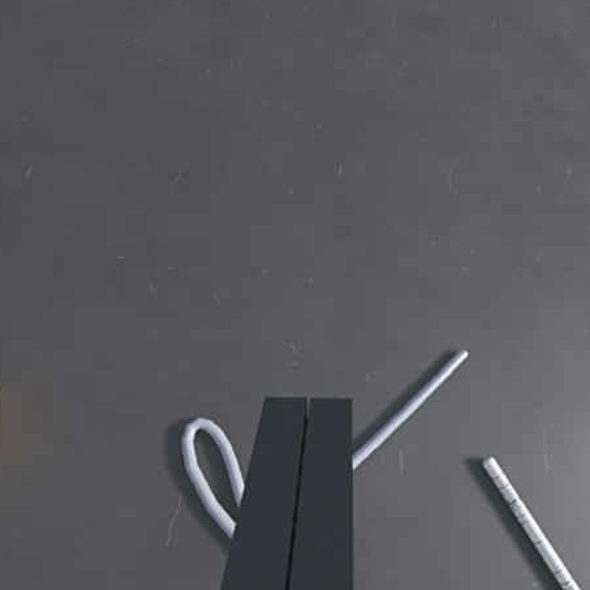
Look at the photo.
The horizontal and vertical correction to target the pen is 124 millimeters to the right and 159 millimeters down.
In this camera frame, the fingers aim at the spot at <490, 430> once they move down.
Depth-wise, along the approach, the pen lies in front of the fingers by 63 millimeters.
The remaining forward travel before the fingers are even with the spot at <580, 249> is 261 millimeters.
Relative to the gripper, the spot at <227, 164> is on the left.
